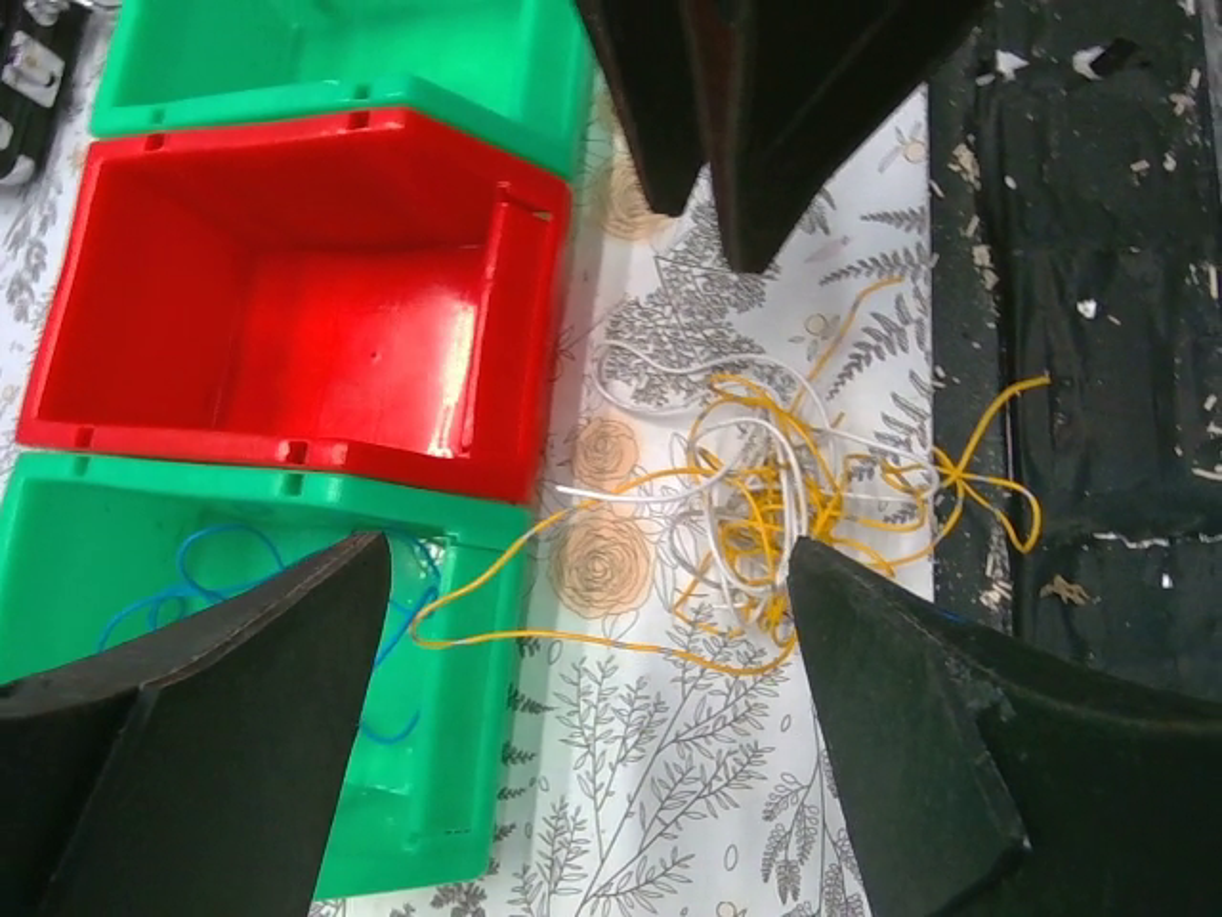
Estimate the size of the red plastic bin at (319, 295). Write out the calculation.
True span ≈ 18.2 cm
Opposite edges: (67, 260), (556, 318)
Apparent span = √((556 - 67)² + (318 - 260)²) = 492 px
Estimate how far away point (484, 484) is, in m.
0.247
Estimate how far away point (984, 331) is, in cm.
25.9
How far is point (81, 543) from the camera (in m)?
0.278
